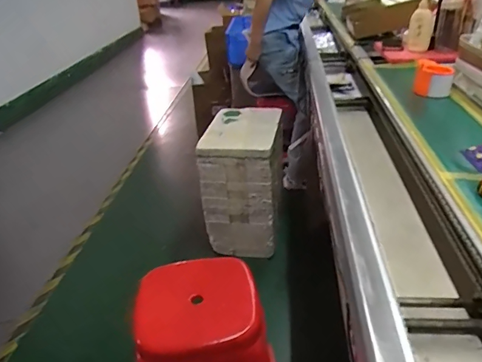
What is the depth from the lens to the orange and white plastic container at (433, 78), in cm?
119.1
